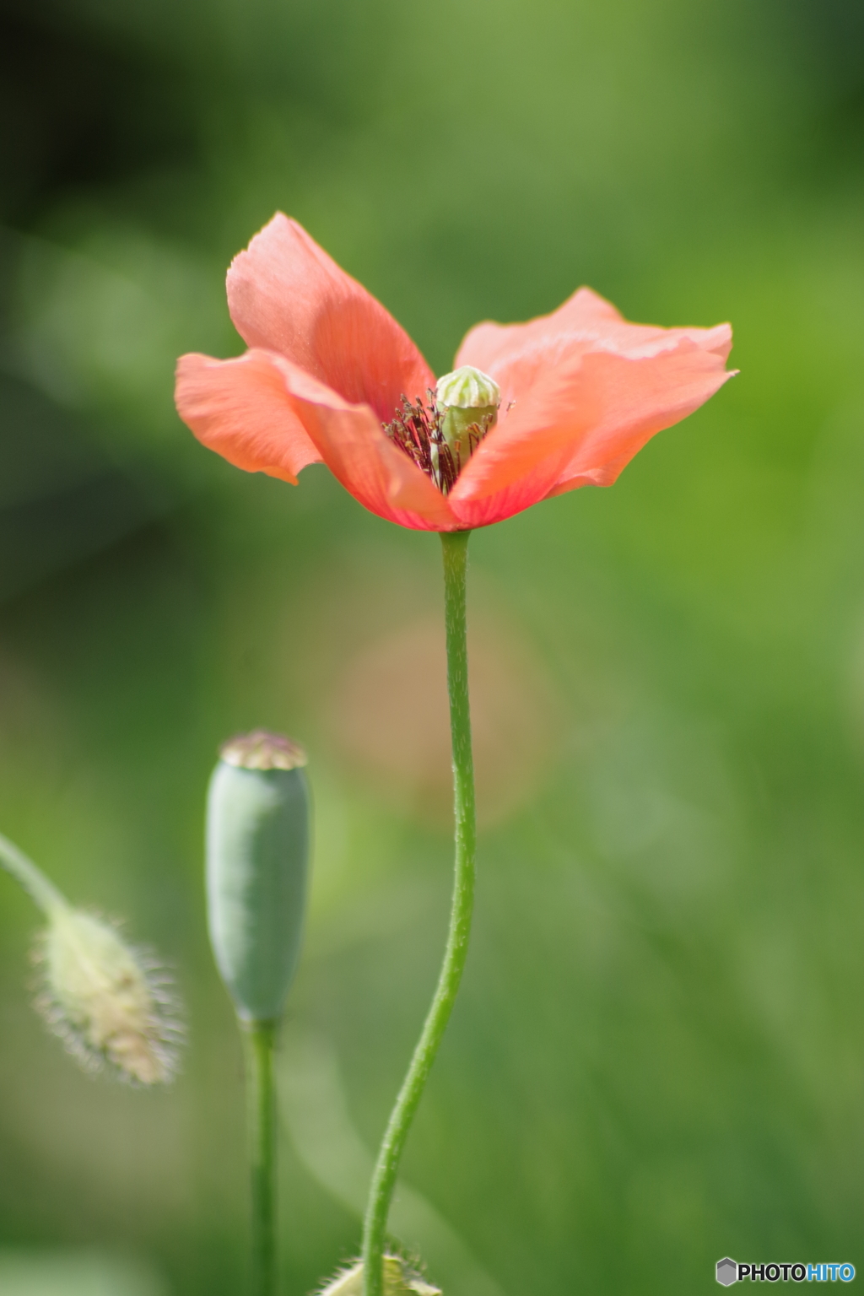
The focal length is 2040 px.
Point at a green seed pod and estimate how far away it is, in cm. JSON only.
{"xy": [256, 870], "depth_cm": 14.6}
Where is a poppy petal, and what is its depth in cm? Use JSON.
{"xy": [585, 424], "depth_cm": 14.1}
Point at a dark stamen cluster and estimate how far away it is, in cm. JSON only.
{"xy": [429, 441], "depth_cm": 17.1}
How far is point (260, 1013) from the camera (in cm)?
14.6
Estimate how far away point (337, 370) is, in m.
0.162
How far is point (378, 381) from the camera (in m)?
0.167
